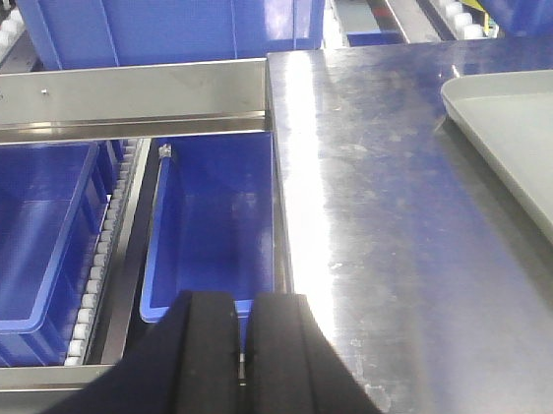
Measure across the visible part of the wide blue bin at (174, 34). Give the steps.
Real size ≈ 31.2 cm
Opposite edges: (30, 34), (322, 34)
Apparent size = 322 − 30 = 292 px
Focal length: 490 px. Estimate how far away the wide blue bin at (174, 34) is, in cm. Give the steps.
Depth = focal length × real size / apparent size = 490 × 31.2 / 292 = 52.4 cm
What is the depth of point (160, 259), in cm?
85.6
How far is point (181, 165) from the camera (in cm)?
110.3
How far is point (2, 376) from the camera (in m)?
0.859
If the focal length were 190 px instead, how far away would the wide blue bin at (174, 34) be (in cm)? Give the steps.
Depth = focal length × real size / apparent size = 190 × 31.2 / 292 = 20.3 cm
